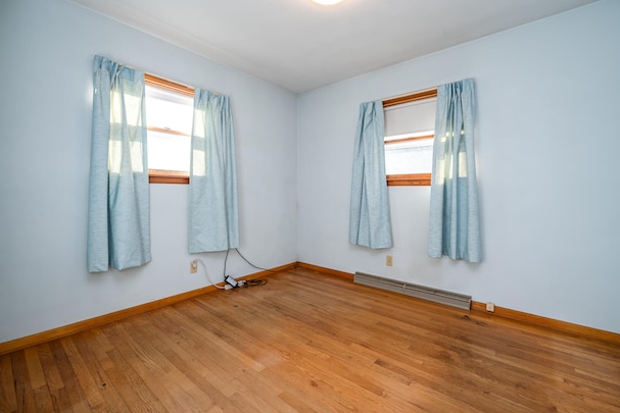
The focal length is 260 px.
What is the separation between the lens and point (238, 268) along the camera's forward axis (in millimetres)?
3138

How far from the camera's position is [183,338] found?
1.95m

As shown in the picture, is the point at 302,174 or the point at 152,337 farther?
the point at 302,174

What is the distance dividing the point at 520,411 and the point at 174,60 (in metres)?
3.61

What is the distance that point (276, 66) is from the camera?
2.94 m

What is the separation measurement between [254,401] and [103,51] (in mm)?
2759

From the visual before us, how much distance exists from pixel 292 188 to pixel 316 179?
0.40 m

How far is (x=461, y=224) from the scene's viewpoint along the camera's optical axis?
2391 millimetres

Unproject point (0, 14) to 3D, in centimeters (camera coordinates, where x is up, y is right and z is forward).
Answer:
(127, -204, 173)

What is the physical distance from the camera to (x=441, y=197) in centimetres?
244

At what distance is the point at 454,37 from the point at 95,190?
3.32 meters

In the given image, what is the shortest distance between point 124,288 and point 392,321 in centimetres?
232

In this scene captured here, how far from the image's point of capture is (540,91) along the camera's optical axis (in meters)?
2.05

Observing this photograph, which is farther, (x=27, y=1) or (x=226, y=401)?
(x=27, y=1)

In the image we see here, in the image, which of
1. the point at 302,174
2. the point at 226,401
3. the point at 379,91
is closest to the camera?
the point at 226,401

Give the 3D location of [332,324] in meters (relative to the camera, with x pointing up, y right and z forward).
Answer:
(-0.98, 0.19, 2.14)

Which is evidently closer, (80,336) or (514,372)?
(514,372)

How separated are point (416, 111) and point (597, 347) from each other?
2.40m

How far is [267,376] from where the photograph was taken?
4.99 feet

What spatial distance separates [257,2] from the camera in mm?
1912

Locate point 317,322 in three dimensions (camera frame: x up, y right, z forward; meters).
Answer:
(-0.98, 0.06, 2.18)

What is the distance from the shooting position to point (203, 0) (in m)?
1.90

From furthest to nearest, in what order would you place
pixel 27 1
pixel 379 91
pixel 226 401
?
pixel 379 91 > pixel 27 1 > pixel 226 401
